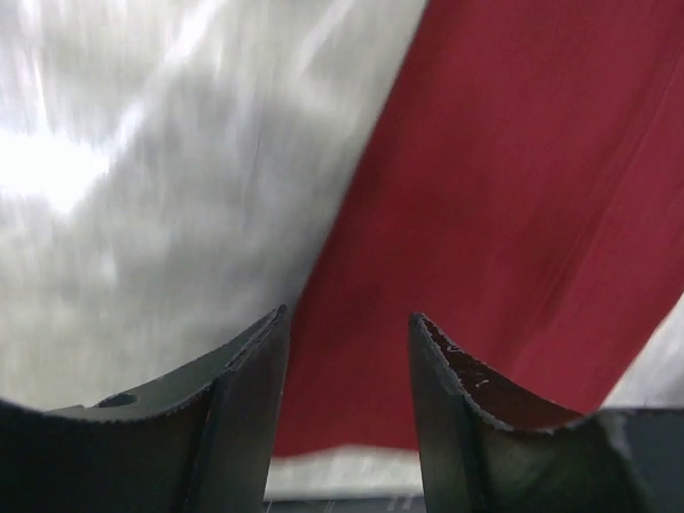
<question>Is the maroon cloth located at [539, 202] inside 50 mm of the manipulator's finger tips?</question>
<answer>No.</answer>
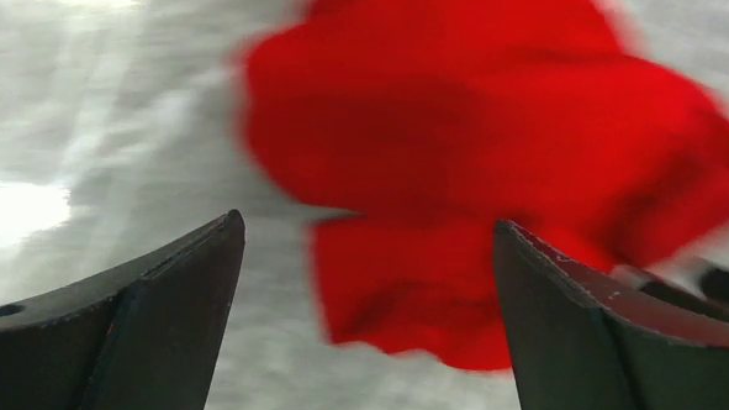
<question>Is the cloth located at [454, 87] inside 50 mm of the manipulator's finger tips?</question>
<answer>No.</answer>
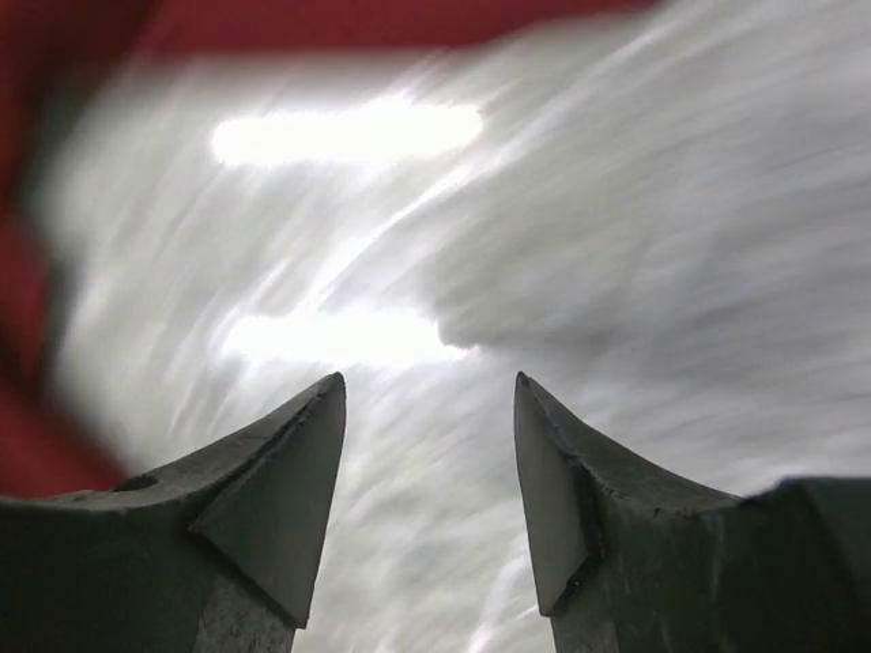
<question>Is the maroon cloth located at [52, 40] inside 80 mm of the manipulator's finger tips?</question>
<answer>No.</answer>
